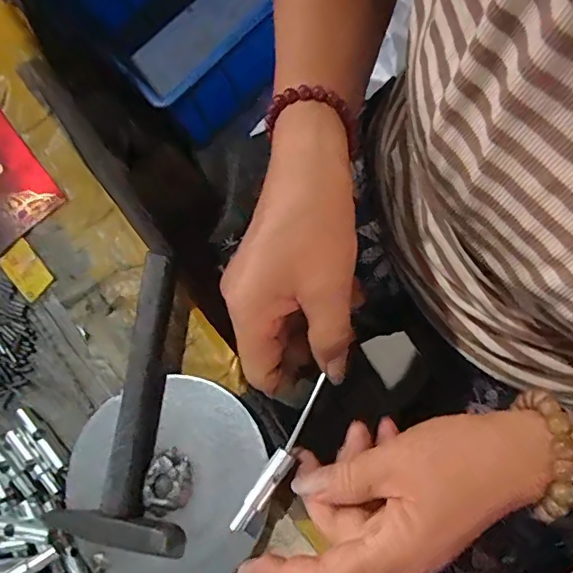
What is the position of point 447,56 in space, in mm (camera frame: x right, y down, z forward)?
(84, -120, 259)

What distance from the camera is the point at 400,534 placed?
23.0 centimetres

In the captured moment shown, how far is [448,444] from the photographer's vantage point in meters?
0.247

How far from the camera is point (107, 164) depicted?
39.9cm

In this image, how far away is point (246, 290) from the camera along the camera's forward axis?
0.877 ft

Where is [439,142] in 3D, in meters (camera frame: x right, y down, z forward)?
(0.085, -0.079, 0.272)

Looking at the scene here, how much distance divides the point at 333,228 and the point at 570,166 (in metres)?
0.118

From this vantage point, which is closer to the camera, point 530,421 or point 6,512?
point 530,421

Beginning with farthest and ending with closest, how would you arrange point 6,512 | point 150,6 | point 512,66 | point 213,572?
1. point 150,6
2. point 6,512
3. point 213,572
4. point 512,66

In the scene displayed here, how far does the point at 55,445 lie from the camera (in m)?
0.334

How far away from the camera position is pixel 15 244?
15.25 inches

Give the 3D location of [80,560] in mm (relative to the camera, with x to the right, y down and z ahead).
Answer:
(-122, 164, 311)

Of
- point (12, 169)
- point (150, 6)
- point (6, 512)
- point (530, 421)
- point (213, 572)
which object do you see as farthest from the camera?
point (150, 6)

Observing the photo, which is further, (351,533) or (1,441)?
(1,441)

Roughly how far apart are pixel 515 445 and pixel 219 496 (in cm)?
16.9

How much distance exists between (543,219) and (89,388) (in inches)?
11.62

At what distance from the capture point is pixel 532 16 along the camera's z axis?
206mm

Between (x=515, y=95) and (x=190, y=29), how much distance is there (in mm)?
925

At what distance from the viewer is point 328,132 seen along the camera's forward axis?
0.896 feet

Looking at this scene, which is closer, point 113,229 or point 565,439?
point 565,439

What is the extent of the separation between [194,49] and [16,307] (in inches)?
32.17

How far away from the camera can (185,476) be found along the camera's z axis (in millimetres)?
302

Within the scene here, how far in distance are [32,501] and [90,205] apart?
19.8 cm
